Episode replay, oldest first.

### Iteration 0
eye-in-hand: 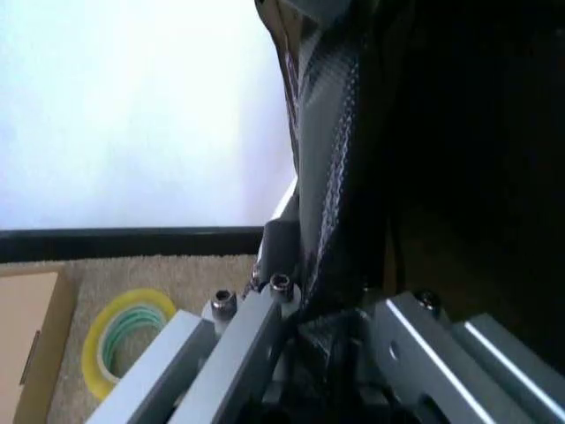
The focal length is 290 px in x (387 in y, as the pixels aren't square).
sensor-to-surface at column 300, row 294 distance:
0.10 metres

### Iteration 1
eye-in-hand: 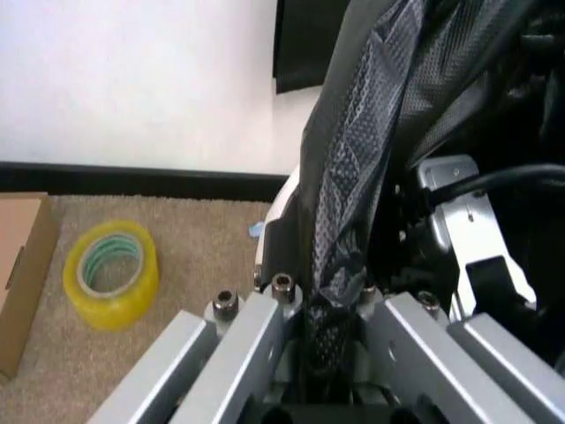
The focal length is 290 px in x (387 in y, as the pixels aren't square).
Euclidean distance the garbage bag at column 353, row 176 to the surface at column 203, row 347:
0.06 metres
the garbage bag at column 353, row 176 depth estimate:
0.08 metres
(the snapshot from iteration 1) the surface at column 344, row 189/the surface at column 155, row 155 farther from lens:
The surface at column 155, row 155
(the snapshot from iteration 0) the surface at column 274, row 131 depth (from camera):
0.40 metres
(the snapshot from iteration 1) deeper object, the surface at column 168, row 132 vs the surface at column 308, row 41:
The surface at column 168, row 132
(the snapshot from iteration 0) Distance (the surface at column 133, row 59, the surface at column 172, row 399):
0.33 metres
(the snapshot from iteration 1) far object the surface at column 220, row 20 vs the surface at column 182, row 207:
The surface at column 182, row 207
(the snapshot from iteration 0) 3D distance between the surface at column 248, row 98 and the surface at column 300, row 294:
0.30 metres
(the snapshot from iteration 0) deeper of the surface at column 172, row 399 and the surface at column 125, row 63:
The surface at column 125, row 63
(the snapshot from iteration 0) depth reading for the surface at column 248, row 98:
0.36 metres
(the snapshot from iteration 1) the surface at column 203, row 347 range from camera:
0.08 metres
